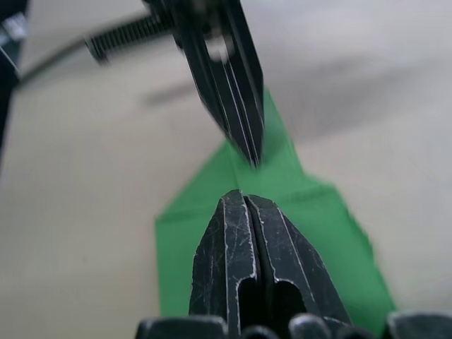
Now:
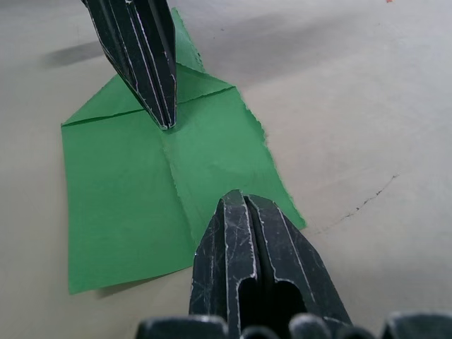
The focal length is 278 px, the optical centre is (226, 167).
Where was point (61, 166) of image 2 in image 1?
[154, 261]
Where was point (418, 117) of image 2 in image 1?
out of view
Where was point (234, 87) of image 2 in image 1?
[332, 189]
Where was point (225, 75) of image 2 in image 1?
[321, 173]
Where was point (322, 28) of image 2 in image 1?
[431, 119]
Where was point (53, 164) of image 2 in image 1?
[146, 258]
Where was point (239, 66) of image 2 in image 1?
[336, 162]
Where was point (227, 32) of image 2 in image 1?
[321, 120]
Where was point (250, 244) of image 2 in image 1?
on the gripper
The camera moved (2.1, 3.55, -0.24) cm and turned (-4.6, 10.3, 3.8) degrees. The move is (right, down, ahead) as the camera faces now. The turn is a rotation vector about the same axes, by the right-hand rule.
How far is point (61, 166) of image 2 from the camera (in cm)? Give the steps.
In image 1: (154, 261)
Lens distortion: small
Without the rotation = (154, 261) rotated by (4.6, -10.3, -3.8) degrees = (106, 248)
Disparity in y = 248 − 166 = 82 px
Pixels from centre = 248 − 167 = 81 px
Depth = (focal length × move down − pixels from centre × move ahead) / disparity = (278 × 3.55 − 81 × (-0.24)) / 82 = (986.9 − (-19.44)) / 82 = 1006.34 / 82 = 12.3 cm
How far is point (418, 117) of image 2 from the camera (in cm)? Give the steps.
In image 1: out of view, so can't triangulate
Estimated depth ≈ 12.2 cm
